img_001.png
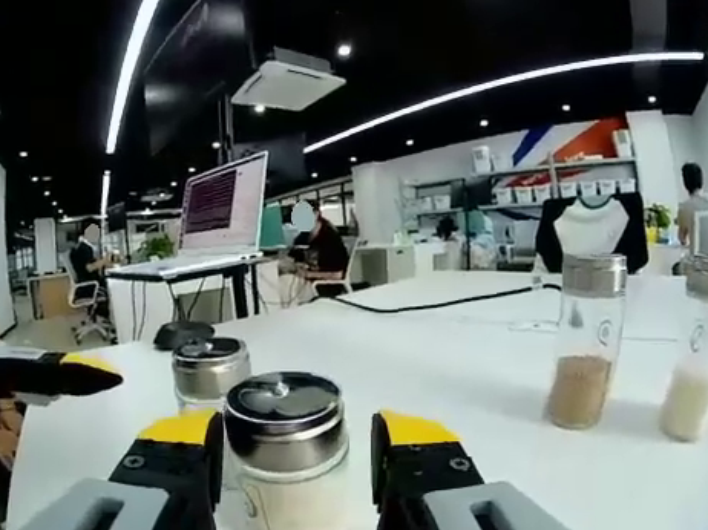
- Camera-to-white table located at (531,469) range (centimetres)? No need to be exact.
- 15 centimeters
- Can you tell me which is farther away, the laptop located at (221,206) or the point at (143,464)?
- the laptop located at (221,206)
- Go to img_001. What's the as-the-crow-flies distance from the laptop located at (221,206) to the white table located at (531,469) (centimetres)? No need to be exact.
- 80 centimeters
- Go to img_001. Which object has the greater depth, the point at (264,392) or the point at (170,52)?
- the point at (170,52)
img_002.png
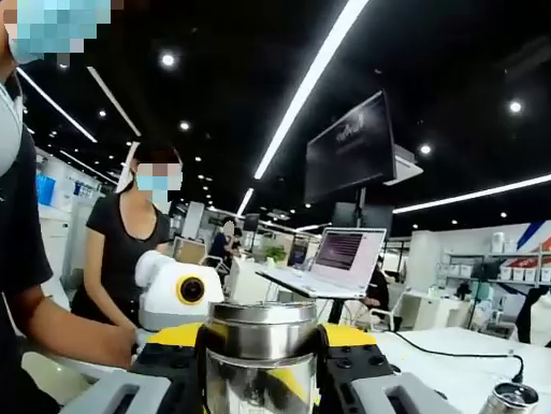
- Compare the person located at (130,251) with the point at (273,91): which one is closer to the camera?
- the person located at (130,251)
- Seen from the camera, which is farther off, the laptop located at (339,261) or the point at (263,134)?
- the point at (263,134)
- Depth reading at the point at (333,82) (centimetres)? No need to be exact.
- 236 centimeters
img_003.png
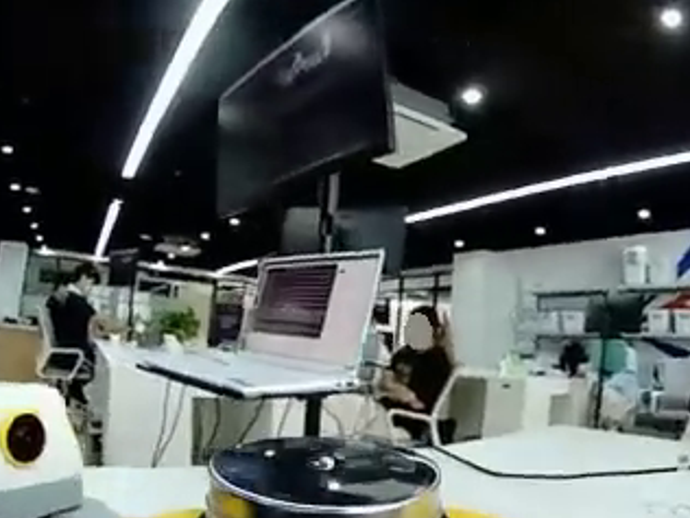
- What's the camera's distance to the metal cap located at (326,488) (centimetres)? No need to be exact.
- 8 centimeters
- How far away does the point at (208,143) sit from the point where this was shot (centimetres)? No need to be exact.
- 439 centimeters
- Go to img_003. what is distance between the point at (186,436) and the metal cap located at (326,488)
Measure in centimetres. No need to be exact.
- 207 centimeters
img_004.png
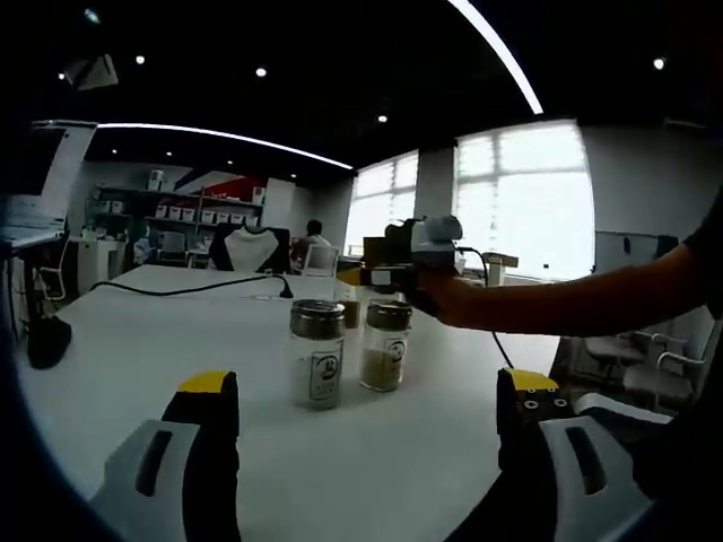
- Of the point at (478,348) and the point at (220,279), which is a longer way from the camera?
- the point at (220,279)
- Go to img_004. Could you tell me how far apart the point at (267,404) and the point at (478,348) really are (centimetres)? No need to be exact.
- 35 centimeters
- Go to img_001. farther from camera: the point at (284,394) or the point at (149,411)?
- the point at (149,411)
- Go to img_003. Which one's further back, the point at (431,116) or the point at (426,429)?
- the point at (431,116)
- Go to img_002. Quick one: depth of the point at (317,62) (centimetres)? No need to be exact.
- 168 centimeters
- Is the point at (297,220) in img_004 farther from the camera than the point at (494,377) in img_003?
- yes
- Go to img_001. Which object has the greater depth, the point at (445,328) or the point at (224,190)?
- the point at (224,190)
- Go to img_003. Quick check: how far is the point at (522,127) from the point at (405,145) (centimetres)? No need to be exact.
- 116 centimeters
